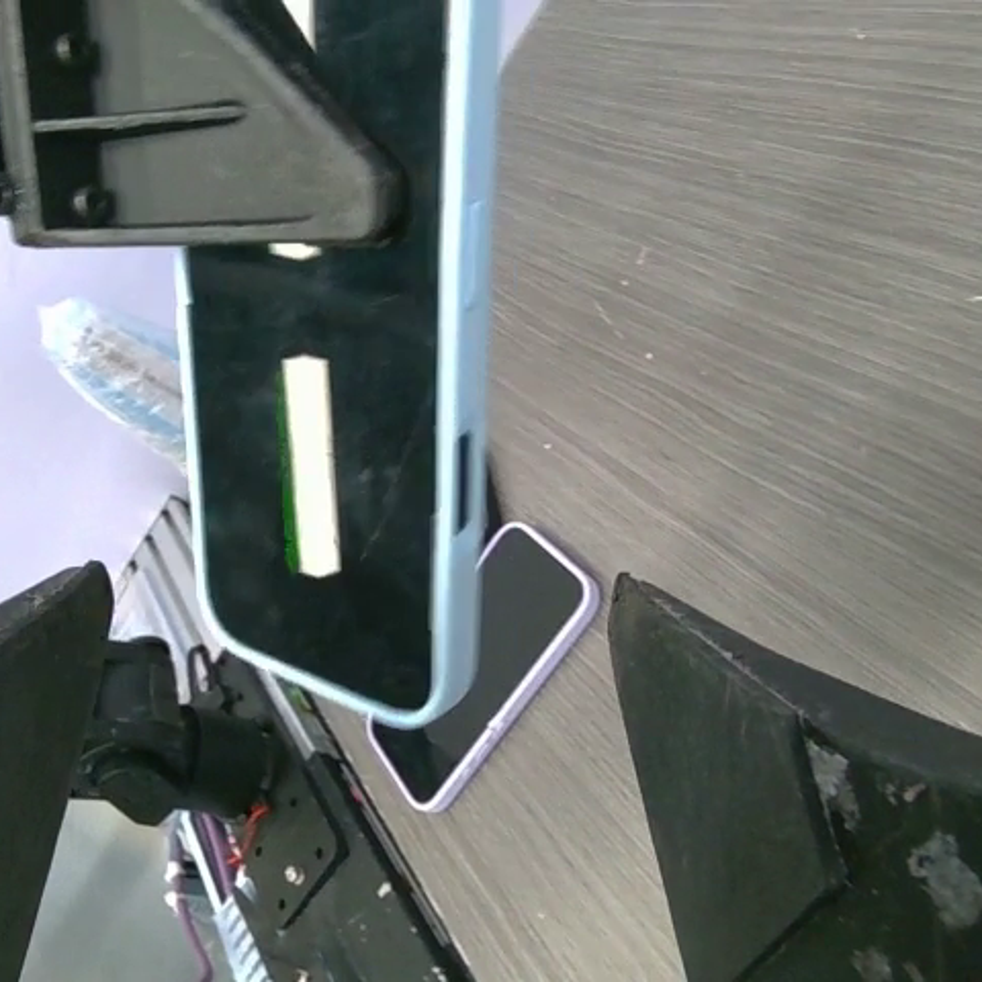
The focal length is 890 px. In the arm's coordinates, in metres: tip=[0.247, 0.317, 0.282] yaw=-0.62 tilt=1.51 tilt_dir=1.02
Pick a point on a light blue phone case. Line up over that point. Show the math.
Light blue phone case: pixel (453, 665)
Where the gripper would land: (920, 848)
Gap right in the picture ≈ -0.009 m
Gap up in the picture ≈ 0.000 m
Picture right, in the arm's axes = (cos(yaw), sin(yaw)) = (cos(-0.62), sin(-0.62)) = (0.814, -0.581)
Picture up, in the arm's axes = (-sin(yaw), cos(yaw)) = (0.581, 0.814)
Move = gap right × picture right + gap up × picture up = -0.009 × (0.814, -0.581) + 0.000 × (0.581, 0.814) = (-0.007, 0.005) m
Goal = tip + move = (0.247, 0.317) + (-0.007, 0.005) = (0.240, 0.322) m
Length of the move = √((-0.007)² + 0.005²) = 0.009 m
Already lined up (within 0.02 m)? 0.009 < 0.02, so yes
